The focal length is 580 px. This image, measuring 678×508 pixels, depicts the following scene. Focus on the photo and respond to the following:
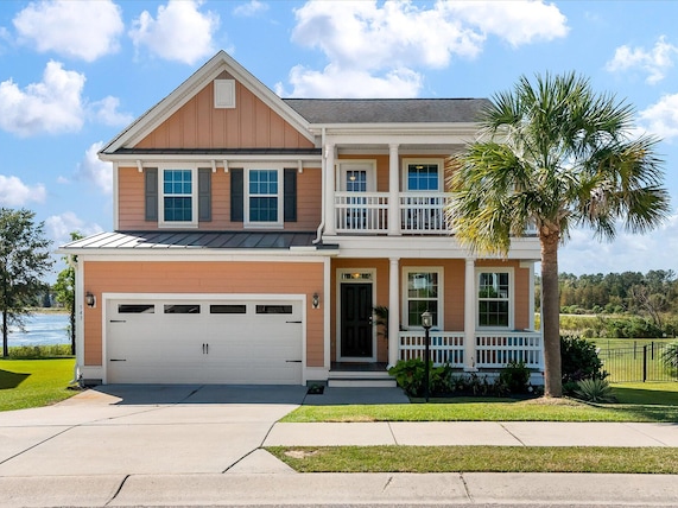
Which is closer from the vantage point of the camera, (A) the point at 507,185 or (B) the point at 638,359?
(A) the point at 507,185

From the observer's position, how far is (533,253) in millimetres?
14337

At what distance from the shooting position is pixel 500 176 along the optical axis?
10850 mm

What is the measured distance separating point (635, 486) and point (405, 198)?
31.4 ft

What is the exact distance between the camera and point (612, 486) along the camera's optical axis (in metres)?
6.11

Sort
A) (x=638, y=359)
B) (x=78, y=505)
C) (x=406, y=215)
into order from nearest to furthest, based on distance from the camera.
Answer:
(x=78, y=505) < (x=406, y=215) < (x=638, y=359)

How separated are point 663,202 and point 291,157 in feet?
30.0

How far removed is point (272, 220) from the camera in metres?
16.3

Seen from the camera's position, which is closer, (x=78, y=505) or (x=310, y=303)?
(x=78, y=505)

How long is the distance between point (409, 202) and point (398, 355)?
4.06m

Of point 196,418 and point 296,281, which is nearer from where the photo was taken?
point 196,418

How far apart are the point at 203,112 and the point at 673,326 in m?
31.8

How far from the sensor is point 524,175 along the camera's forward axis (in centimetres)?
1090

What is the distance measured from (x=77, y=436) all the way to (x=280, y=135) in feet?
34.0

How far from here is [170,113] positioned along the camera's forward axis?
16.6 meters

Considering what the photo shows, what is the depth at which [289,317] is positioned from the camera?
46.8 ft

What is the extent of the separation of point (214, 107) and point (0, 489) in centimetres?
1236

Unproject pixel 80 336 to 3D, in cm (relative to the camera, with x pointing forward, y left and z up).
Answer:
(1416, 632, -201)

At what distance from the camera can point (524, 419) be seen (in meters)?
8.98

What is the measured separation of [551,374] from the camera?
11.3 meters

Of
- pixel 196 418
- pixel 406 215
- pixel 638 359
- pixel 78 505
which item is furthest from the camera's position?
pixel 638 359

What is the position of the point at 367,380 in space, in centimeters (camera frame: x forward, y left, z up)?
(1400, -69, -306)

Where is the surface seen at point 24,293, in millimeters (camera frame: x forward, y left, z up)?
(29848, 16191, -2044)
